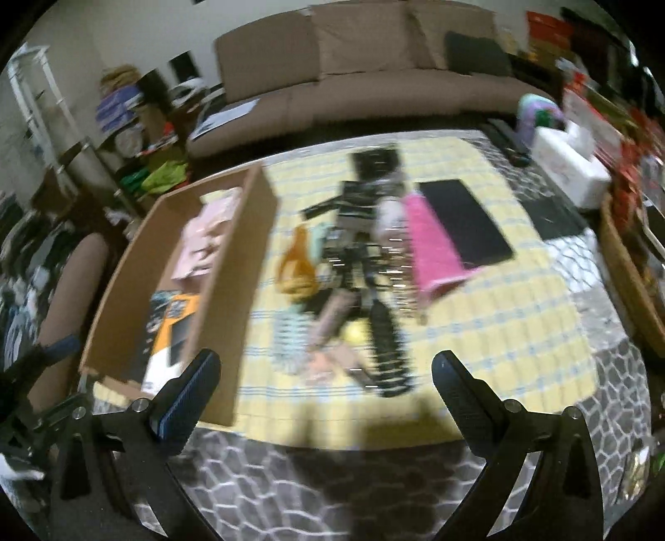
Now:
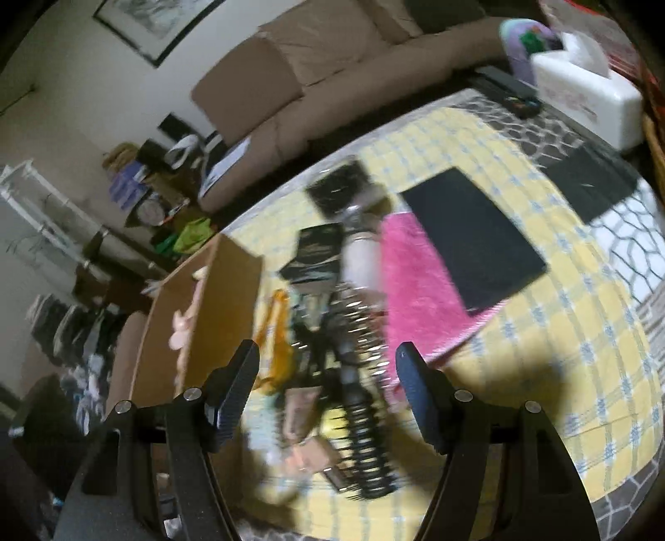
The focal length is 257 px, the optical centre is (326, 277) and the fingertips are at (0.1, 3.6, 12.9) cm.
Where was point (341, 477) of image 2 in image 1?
[364, 376]
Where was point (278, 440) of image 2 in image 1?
[302, 345]
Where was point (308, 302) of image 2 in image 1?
[341, 234]
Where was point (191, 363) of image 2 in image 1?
[227, 257]
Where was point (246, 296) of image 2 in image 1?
[265, 224]
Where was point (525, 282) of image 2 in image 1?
[500, 260]
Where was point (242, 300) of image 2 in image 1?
[262, 226]
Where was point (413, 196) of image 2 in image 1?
[428, 188]
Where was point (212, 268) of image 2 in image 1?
[251, 187]
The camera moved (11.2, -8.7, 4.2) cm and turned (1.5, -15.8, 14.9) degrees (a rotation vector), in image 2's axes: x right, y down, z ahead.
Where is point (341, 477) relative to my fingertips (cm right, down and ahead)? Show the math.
In image 1: (364, 376)
Lens distortion: large, but it mostly cancels out here
Corrected for the turn = (364, 376) rotated by (-1.5, 15.8, -14.9) degrees = (471, 370)
Shift in x = 471 - 341 = 130 px
Pixels from centre = 471 - 326 = 145 px
Depth = (focal length * move right - pixels from centre * move ahead) / shift = (257 * 11.2 - 145 * 4.2) / 130 = (2878.4 - 609) / 130 = 2269.4 / 130 = 17.5 cm
Right of the camera: about 1.3 cm
Down from the camera: about 17.6 cm
Offset = (right, down, depth) - fingertips = (1.3, 17.6, 17.5) - (0.1, 3.6, 12.9) = (1.2, 14.0, 4.6) cm
Is that point where the fingertips would close? no
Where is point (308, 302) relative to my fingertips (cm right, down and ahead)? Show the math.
In image 1: (341, 234)
Lens distortion: small
Corrected for the turn = (341, 234) rotated by (-1.5, 15.8, -14.9) degrees = (403, 227)
Shift in x = 403 - 308 = 95 px
Pixels from centre = 403 - 326 = 77 px
Depth = (focal length * move right - pixels from centre * move ahead) / shift = (257 * 11.2 - 77 * 4.2) / 95 = (2878.4 - 323.4) / 95 = 2555 / 95 = 26.9 cm
Right of the camera = (x - centre x) * depth / focal length = (308 - 326) * 26.9 / 257 = -1.9 cm
Down from the camera = (y - centre y) * depth / focal length = (302 - 277) * 26.9 / 257 = 2.6 cm
Offset = (right, down, depth) - fingertips = (-1.9, 2.6, 26.9) - (0.1, 3.6, 12.9) = (-2.0, -1.0, 14.0) cm
Is that point where the fingertips would close? no
